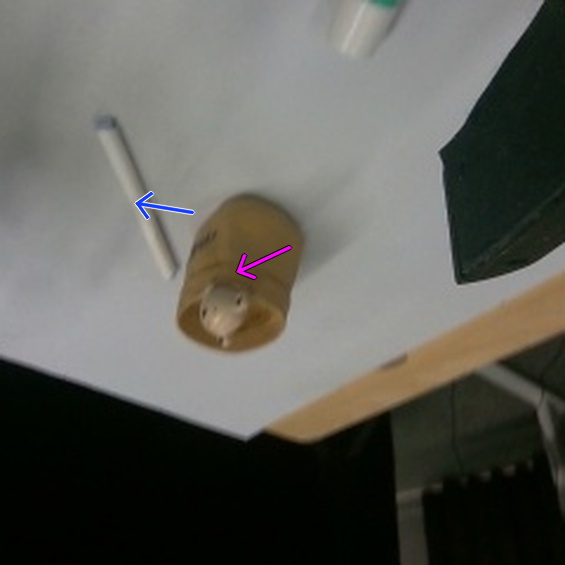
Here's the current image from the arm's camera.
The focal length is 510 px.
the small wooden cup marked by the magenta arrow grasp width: 7.1 cm
